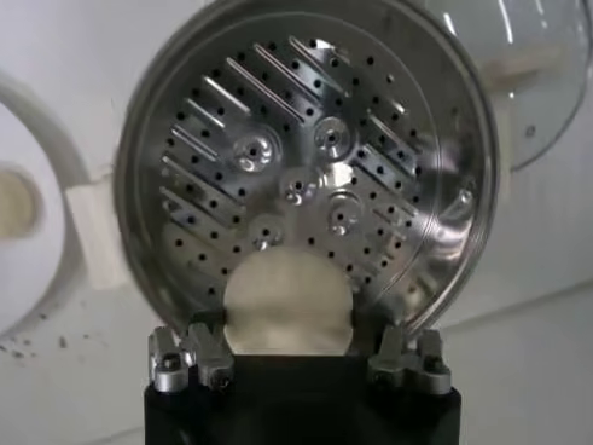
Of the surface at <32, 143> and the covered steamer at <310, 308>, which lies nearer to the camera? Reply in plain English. I can't see the covered steamer here.
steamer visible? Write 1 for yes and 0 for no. 1
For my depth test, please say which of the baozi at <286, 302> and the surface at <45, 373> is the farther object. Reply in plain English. The surface at <45, 373> is further.
